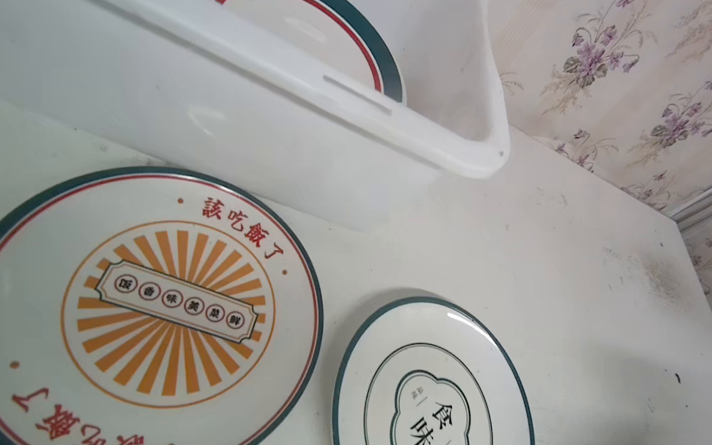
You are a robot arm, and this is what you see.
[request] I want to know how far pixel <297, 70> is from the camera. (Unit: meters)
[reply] 0.202 m
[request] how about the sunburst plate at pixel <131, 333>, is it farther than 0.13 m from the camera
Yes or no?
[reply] Yes
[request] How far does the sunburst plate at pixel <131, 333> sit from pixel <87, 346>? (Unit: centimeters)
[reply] 2.0 cm
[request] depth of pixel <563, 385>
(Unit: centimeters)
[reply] 37.5 cm
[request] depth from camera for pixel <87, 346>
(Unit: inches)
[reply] 9.3 in
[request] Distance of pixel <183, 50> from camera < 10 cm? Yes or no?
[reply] No
